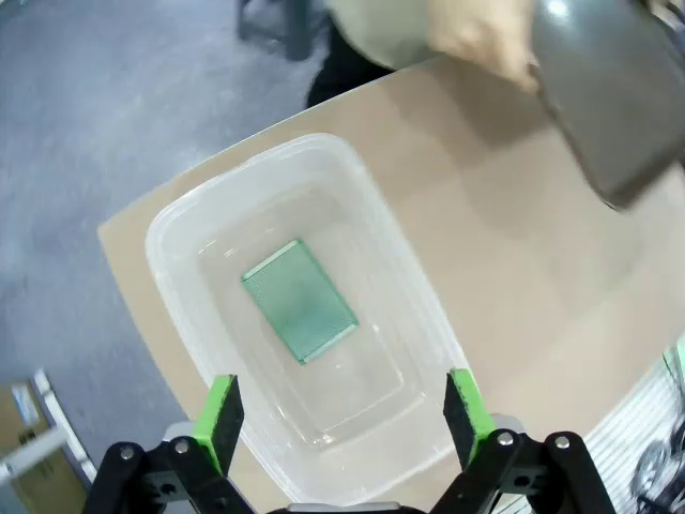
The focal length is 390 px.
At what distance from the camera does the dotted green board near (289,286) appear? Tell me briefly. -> Around 42.3 cm.
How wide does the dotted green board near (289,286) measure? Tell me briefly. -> Probably around 8.2 cm.
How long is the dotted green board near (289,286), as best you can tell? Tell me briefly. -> Roughly 11.9 cm.
